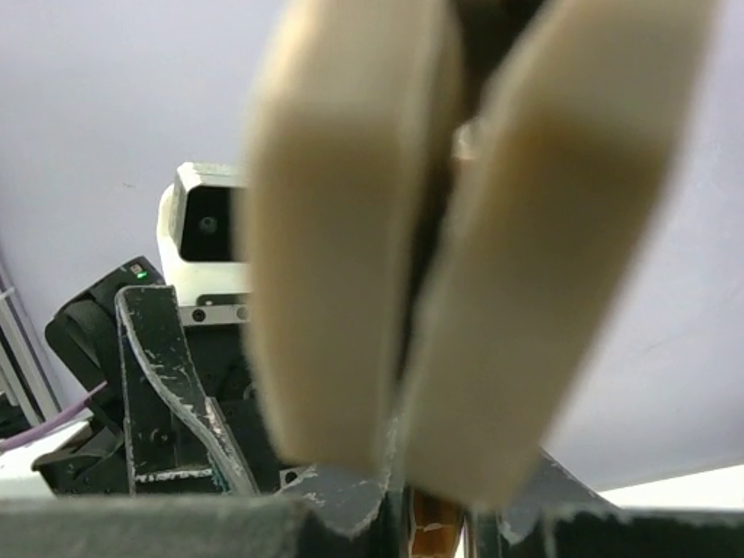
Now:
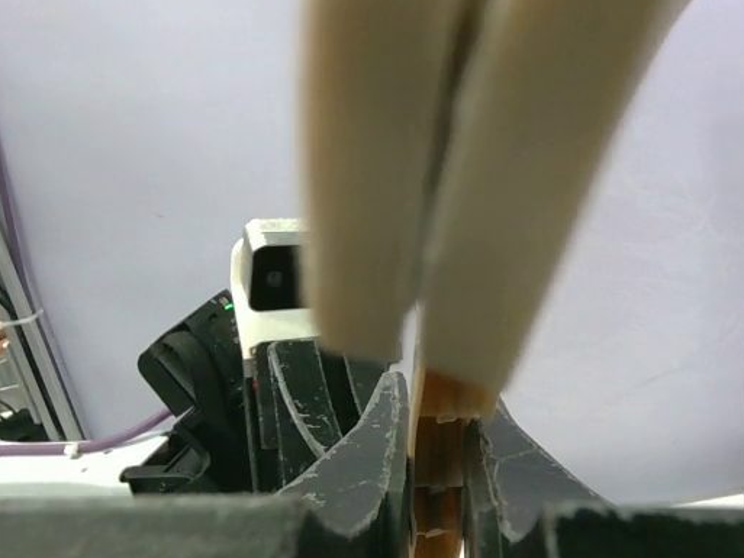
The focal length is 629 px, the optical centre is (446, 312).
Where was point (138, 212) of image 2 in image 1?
[106, 182]
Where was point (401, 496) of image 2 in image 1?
on the gripper
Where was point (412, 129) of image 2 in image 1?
moved
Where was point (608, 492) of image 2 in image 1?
[609, 462]
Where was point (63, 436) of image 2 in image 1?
[38, 419]
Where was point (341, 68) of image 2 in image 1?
moved
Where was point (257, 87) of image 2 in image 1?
[225, 44]
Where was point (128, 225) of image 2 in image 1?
[97, 196]
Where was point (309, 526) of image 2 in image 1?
on the gripper
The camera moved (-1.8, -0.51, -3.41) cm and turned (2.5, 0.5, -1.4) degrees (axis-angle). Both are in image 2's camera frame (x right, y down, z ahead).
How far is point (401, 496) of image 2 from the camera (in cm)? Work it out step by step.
Match in image 1: it moves with the camera, so can't triangulate
Depth ≈ 7.7 cm
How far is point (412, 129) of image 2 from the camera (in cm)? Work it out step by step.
Match in image 1: it moved, so can't triangulate
Depth ≈ 7.6 cm
